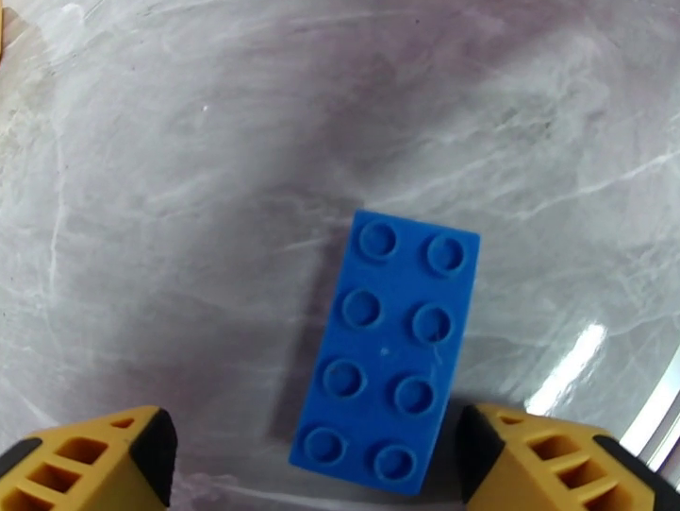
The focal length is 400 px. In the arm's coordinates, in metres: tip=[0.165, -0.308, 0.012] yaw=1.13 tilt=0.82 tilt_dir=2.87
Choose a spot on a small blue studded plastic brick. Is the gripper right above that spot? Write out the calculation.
Small blue studded plastic brick: pixel (377, 398)
Where the gripper would land: (328, 427)
Gap right in the picture ≈ 0.013 m
Gap up in the picture ≈ 0.008 m
Picture right, in the arm's axes = (cos(yaw), sin(yaw)) = (cos(1.13), sin(1.13)) = (0.427, 0.904)
Picture up, in the arm's axes = (-sin(yaw), cos(yaw)) = (-0.904, 0.427)
Move = gap right × picture right + gap up × picture up = 0.013 × (0.427, 0.904) + 0.008 × (-0.904, 0.427) = (-0.002, 0.015) m
Goal = tip + move = (0.165, -0.308) + (-0.002, 0.015) = (0.163, -0.293) m
Distance to move = √((-0.002)² + 0.015²) = 0.015 m
Lined up (within 0.02 m)? 0.015 < 0.02, so yes
